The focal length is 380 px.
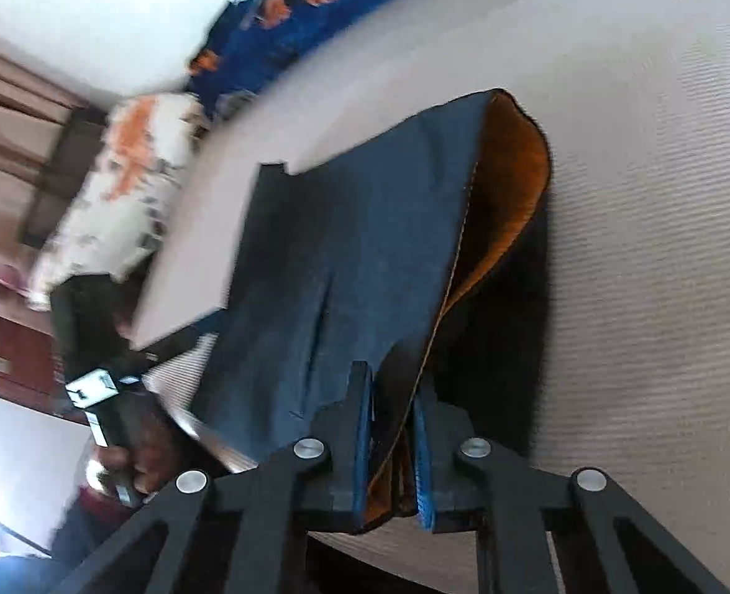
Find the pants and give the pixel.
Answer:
(351, 252)

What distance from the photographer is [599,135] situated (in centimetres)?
15.4

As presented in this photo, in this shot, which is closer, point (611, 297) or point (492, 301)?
point (611, 297)

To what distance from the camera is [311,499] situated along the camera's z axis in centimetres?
7.1

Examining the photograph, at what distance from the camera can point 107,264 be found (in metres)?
0.60

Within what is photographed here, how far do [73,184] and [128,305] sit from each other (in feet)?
1.71

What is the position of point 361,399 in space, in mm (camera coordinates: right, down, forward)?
(-1, 28, 101)

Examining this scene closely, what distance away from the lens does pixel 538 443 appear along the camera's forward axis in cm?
13.7

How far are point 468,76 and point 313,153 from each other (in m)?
0.17

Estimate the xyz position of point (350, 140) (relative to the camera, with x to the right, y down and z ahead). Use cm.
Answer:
(-1.4, -13.5, 31.2)

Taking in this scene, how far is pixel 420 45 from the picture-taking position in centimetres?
29.0

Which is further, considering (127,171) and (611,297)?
(127,171)

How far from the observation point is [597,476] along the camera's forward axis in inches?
2.49

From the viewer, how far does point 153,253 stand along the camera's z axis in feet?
2.31

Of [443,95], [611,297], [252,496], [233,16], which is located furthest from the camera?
[233,16]

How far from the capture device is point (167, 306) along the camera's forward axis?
0.53m

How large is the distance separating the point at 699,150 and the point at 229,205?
0.49 meters

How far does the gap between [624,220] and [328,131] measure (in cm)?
28.6
